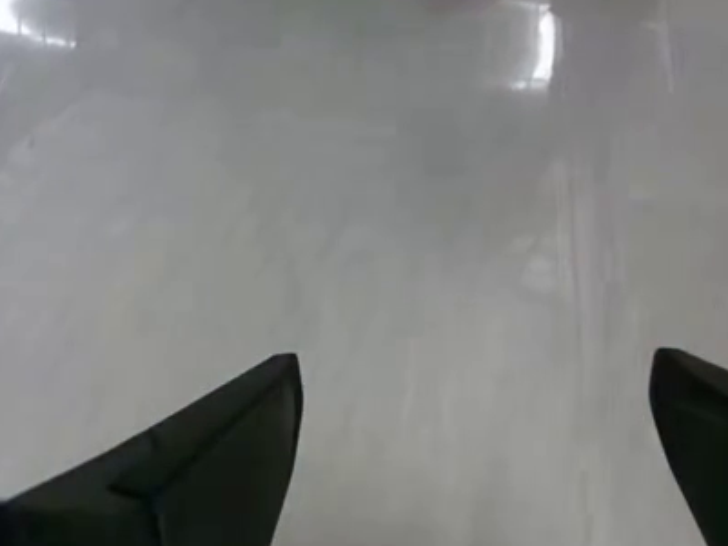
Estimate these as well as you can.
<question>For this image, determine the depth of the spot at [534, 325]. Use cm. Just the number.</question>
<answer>21.5</answer>
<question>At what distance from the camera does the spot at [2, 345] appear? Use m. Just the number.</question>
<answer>0.219</answer>
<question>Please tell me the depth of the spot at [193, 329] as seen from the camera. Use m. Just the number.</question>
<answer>0.219</answer>
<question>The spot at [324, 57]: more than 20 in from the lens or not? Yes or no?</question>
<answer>No</answer>
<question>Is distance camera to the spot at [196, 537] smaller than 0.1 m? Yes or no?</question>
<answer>Yes</answer>
